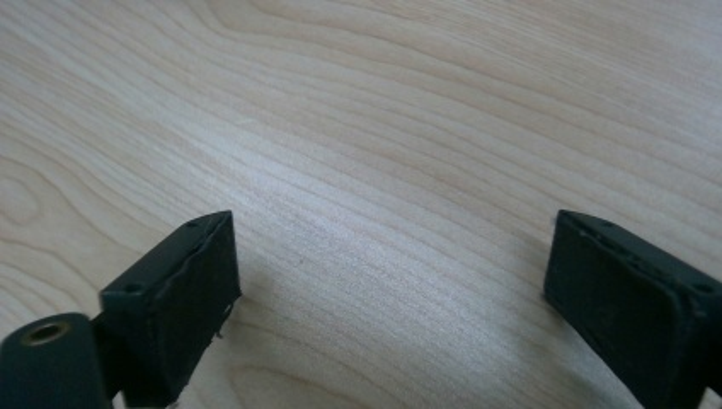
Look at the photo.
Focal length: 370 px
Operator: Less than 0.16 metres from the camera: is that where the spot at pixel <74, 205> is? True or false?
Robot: True.
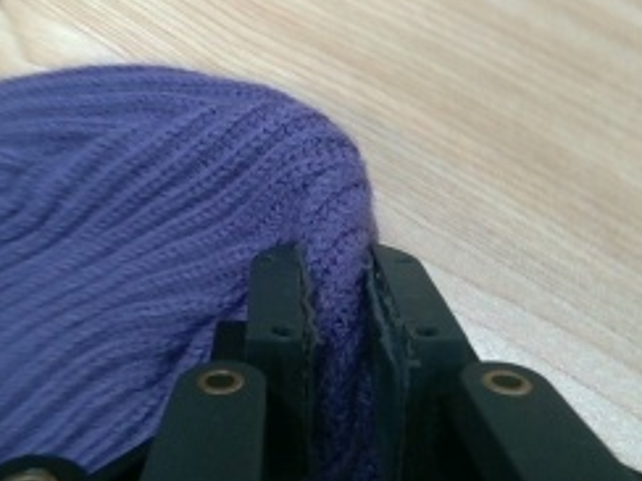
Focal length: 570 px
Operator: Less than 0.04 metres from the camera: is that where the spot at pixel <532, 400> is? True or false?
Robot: False.
